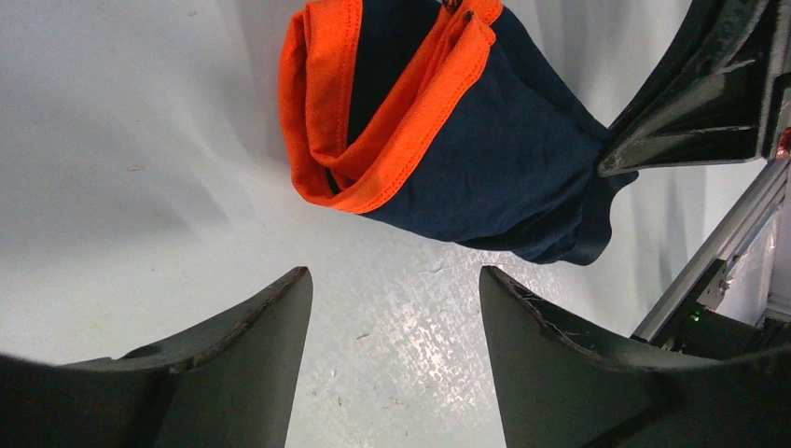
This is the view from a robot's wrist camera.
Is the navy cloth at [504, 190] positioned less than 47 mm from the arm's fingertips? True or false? false
